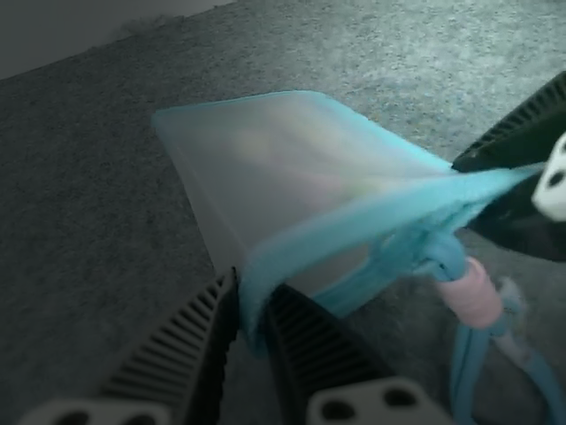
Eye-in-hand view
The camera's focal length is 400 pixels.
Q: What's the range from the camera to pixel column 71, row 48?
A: 14.7 inches.
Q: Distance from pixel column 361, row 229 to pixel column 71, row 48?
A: 14.8 inches.
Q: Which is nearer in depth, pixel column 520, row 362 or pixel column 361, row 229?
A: Pixel column 361, row 229.
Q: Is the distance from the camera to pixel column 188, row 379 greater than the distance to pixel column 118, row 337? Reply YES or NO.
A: NO.
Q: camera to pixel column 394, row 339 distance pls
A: 7.7 inches.
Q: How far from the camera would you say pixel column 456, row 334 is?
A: 7.7 inches.
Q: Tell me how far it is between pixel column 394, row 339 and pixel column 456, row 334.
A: 1.2 inches.
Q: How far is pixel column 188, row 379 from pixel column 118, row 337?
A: 5.8 inches.
